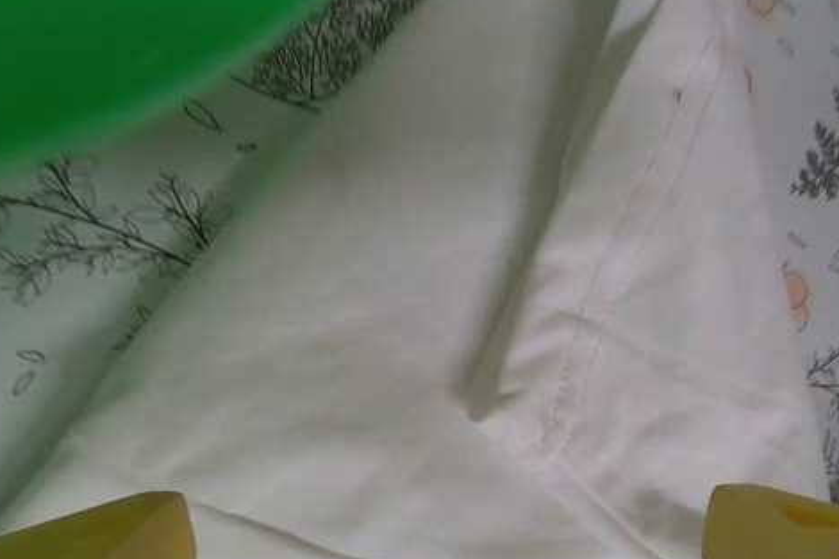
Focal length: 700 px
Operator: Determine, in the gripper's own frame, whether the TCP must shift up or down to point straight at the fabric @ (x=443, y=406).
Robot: down
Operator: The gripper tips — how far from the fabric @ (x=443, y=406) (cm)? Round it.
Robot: 7
